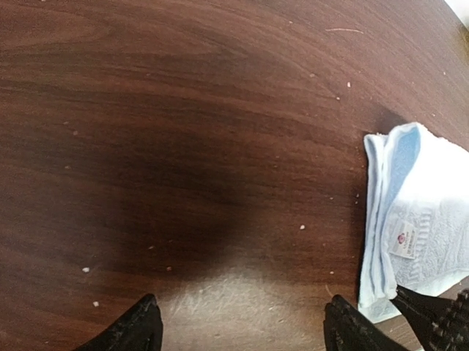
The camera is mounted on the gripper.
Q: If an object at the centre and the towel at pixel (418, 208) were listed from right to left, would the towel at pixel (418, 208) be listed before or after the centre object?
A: before
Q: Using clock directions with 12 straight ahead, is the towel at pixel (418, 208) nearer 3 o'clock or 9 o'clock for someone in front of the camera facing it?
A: 9 o'clock
